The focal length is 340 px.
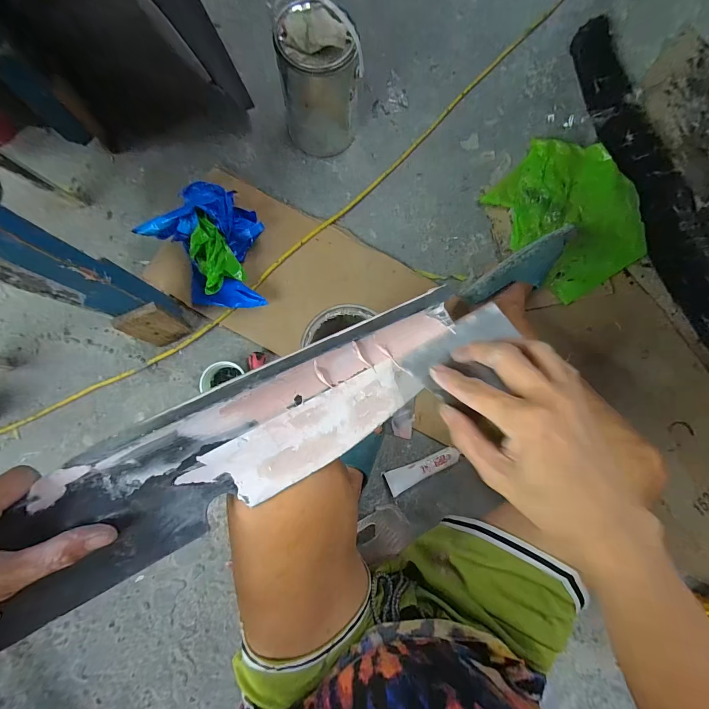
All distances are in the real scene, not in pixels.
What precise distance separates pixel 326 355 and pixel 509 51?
45.08 inches

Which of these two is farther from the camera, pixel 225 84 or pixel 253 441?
pixel 225 84

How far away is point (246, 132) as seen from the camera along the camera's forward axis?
2.796 feet

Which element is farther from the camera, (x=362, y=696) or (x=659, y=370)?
(x=659, y=370)

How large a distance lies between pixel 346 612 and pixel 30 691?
2.587ft

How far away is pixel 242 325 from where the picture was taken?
77.0cm

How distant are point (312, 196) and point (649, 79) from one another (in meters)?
0.97

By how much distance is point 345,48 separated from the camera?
2.093 feet

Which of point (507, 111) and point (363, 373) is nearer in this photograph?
point (363, 373)

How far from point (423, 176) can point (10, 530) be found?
0.92 meters

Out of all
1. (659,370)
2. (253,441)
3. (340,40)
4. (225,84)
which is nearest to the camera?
(253,441)

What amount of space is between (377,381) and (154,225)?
26.61 inches

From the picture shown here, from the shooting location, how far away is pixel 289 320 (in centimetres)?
78.6

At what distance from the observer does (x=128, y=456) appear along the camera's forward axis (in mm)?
242

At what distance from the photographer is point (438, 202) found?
83.0 centimetres

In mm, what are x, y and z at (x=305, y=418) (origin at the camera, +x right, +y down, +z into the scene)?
(-38, 51, 268)

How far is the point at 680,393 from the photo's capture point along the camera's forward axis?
0.78 m

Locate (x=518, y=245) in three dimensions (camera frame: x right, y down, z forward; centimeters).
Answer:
(39.8, -26.3, 81.4)

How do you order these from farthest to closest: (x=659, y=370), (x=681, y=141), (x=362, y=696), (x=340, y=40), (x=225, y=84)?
1. (x=681, y=141)
2. (x=659, y=370)
3. (x=225, y=84)
4. (x=340, y=40)
5. (x=362, y=696)

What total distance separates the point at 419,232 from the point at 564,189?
368 millimetres

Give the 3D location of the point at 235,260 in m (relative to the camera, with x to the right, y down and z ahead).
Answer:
(-0.257, -0.203, 0.744)

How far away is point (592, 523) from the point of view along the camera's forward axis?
0.19 m

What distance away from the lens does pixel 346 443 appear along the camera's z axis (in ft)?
0.91
